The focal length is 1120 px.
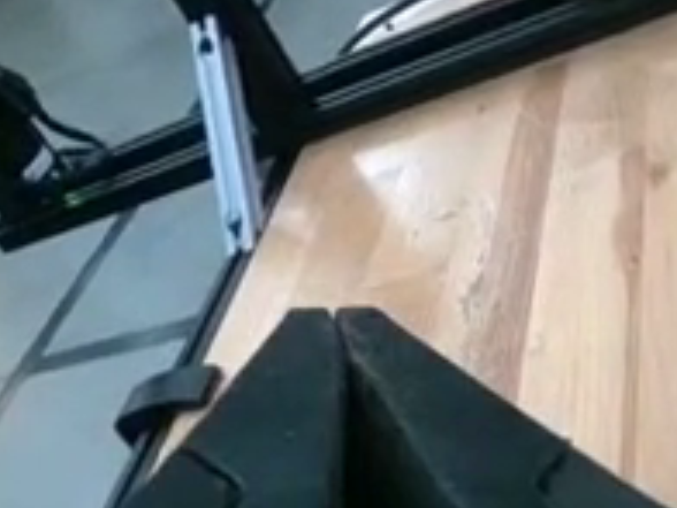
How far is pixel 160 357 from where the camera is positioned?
2.397 meters

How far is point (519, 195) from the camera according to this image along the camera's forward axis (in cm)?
55.8

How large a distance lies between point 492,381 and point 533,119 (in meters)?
0.201

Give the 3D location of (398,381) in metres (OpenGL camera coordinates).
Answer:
(0.004, -0.010, -0.088)

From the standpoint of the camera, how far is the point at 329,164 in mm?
697

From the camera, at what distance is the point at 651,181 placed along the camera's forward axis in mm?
512

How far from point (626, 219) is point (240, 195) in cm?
25.0

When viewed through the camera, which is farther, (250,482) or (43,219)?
(43,219)

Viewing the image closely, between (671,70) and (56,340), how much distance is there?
2.333 m

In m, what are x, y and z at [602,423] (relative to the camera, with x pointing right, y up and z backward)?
(0.092, -0.059, -0.412)

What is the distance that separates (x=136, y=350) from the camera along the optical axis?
2483 mm

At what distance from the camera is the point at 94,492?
82.78 inches

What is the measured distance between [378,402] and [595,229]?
0.434 meters

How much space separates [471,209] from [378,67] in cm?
20.0

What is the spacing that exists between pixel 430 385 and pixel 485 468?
0.015 metres

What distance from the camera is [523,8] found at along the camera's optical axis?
680 millimetres

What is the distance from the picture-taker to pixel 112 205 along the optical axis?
0.817 metres

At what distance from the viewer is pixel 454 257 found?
21.38 inches

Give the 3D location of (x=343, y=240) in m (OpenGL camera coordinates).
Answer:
(0.001, 0.008, -0.613)
